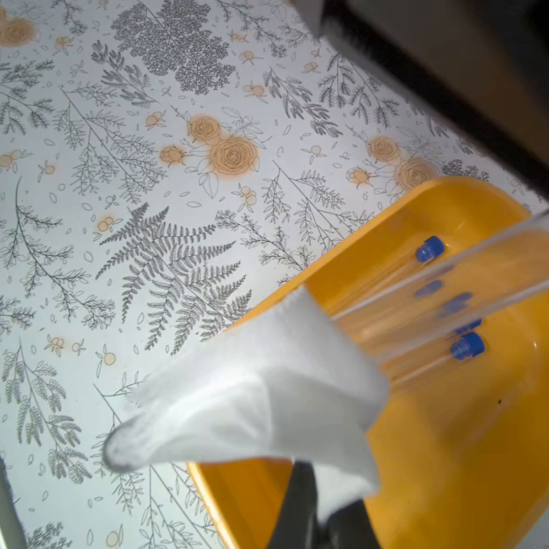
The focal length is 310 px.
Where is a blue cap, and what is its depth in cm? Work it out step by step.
Location: (467, 347)
Edge pixels: (451, 354), (482, 339)
Apparent span = sqrt((482 - 451)^2 + (354 - 339)^2) = 34 px
True span: about 2.4 cm
Depth = focal length * true span / apparent span = 310 * 2.4 / 34 = 21.9 cm
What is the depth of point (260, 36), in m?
0.336
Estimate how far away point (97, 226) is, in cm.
26.1
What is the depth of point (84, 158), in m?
0.281
